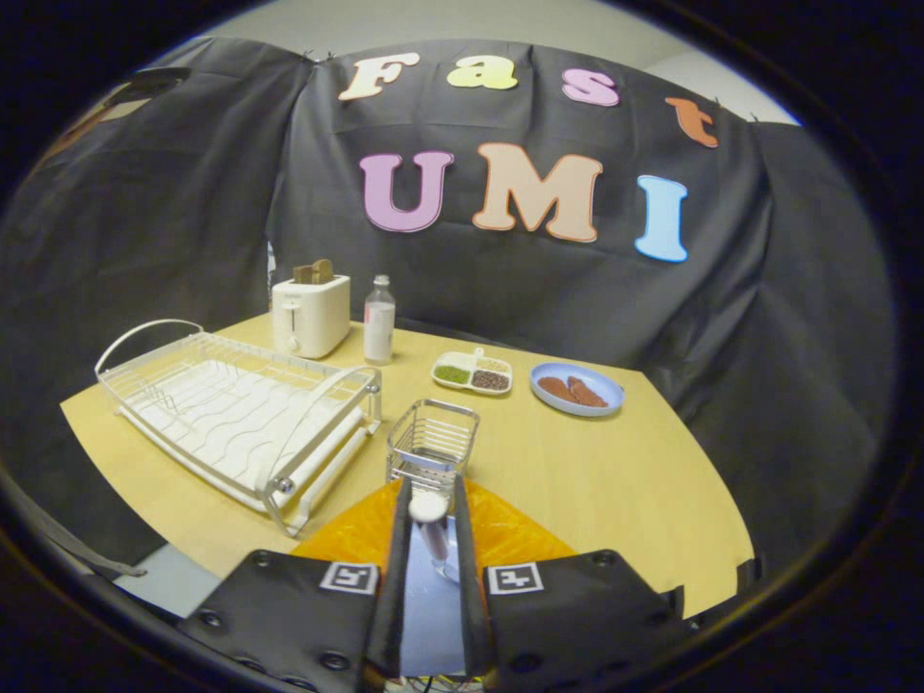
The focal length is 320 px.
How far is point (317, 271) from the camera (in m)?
0.646
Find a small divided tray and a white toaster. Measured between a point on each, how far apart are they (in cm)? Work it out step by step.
Small divided tray: pixel (489, 373), depth ≈ 62.9 cm
White toaster: pixel (309, 304), depth ≈ 58.4 cm
Difference in the image plane ≈ 39.4 cm
Depth difference = 62.9 - 58.4 = 4.5 cm
Straight-line distance = √(difference in the image plane² + depth difference²) = √(39.4² + 4.5²) = 39.7 cm
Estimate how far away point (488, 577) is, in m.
0.063
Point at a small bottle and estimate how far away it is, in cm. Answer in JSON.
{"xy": [378, 306], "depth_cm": 60.5}
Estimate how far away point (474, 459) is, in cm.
41.2
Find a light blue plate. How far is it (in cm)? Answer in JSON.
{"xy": [553, 369], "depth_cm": 67.3}
